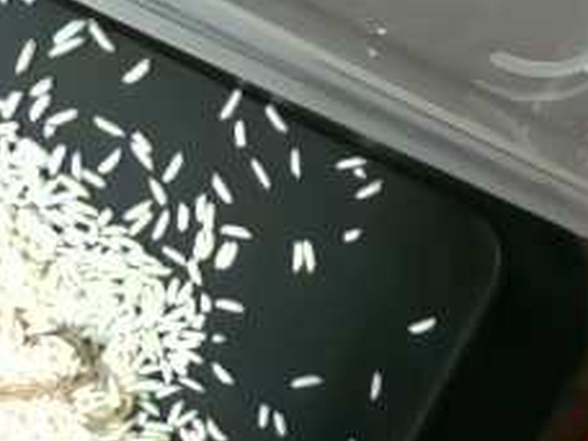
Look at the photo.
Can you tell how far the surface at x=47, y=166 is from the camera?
19.1 centimetres
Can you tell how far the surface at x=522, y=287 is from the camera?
19.2 centimetres
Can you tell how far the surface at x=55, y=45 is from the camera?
18.7 centimetres
